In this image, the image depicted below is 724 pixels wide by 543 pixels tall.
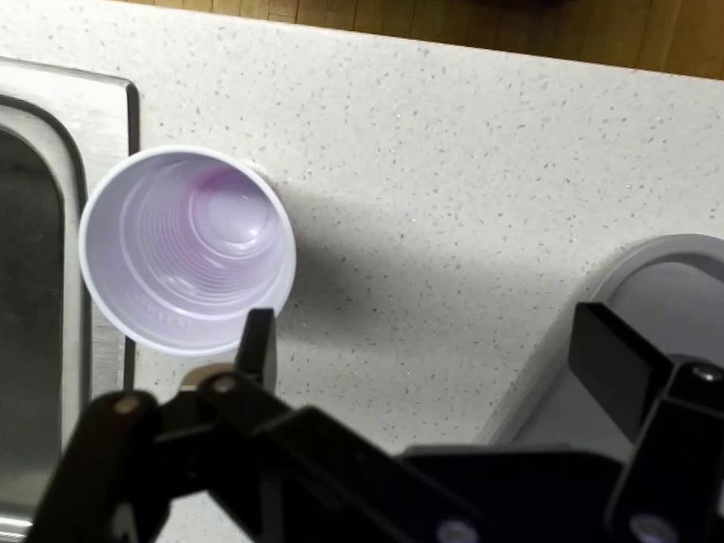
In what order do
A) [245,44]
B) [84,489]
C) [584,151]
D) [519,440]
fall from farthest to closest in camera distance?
[519,440] > [584,151] > [245,44] > [84,489]

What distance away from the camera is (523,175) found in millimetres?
346

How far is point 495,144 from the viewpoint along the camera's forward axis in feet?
1.115

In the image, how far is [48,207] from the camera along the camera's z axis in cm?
46.0

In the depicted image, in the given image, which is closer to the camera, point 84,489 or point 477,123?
point 84,489

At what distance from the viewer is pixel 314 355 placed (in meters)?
0.369

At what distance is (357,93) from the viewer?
328 mm

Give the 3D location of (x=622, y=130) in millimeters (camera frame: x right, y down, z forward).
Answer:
(155, -85, 342)

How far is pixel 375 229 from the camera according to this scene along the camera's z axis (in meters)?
0.350

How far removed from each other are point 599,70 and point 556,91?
0.027m

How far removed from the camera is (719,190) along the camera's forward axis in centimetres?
35.4

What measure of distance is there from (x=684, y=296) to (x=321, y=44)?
0.277 meters

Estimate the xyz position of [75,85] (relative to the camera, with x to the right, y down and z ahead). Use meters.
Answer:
(-0.171, -0.111, 0.317)

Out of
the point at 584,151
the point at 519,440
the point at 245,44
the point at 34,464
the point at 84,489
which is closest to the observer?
the point at 84,489

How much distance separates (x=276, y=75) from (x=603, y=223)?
221 millimetres

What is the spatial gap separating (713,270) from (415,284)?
0.183 m

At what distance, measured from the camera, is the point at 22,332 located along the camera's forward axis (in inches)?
19.39

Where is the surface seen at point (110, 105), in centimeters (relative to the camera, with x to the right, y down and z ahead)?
(-15.2, -10.0, 32.0)

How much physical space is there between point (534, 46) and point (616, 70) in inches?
36.18

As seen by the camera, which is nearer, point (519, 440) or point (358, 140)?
point (358, 140)

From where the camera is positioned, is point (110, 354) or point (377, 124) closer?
point (377, 124)

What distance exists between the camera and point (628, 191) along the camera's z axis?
35.1 cm

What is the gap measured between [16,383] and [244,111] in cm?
37.8
